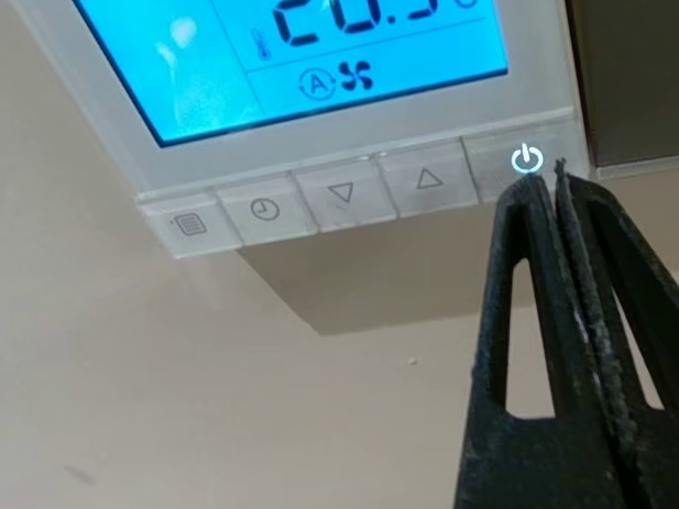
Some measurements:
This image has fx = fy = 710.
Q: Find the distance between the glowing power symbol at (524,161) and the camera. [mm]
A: It's 123 mm away.
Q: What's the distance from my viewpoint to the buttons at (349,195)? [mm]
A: The buttons at (349,195) sits about 136 mm away.
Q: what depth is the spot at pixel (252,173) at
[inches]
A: That's 5.4 in.
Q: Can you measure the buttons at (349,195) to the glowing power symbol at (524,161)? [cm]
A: They're about 3.4 cm apart.
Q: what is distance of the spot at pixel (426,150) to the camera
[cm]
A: It's 12.7 cm away.
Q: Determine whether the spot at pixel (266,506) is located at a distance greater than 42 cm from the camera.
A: no
